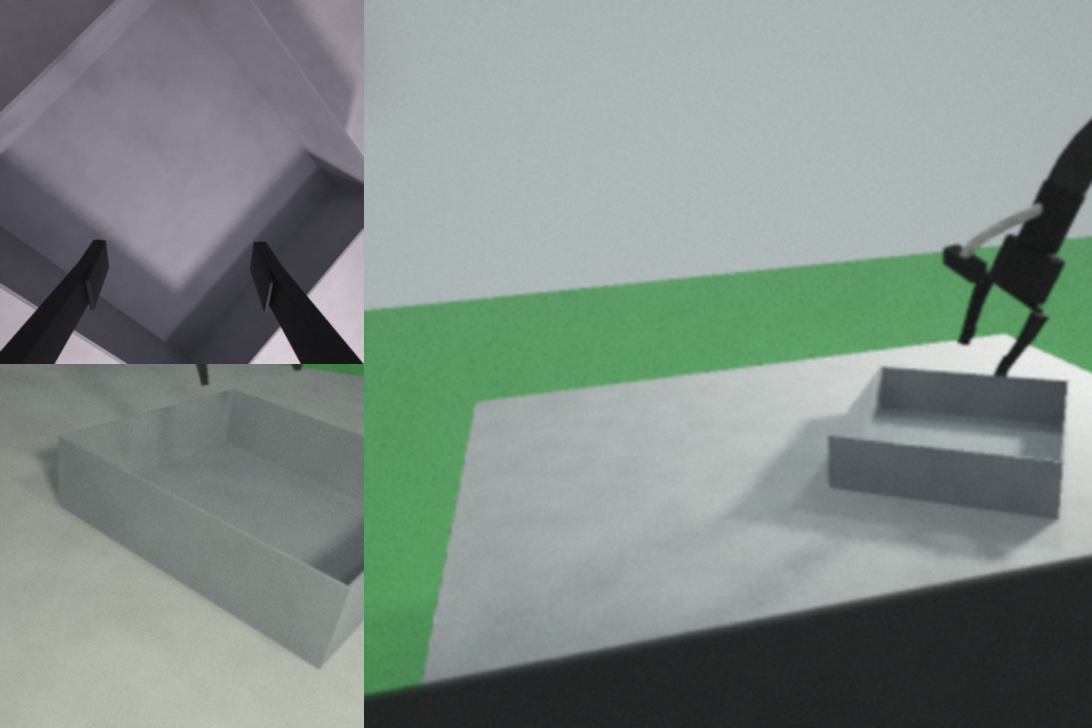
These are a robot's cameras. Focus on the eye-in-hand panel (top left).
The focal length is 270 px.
[request] Distance of the spot at (3, 190) from the lens?
[reply] 9.8 in
[request] farther from camera: the bin near (174, 179) or the spot at (273, 361)?
[reply] The spot at (273, 361)
[request] What distance separates the spot at (177, 244) from the camera?
[reply] 11.9 in
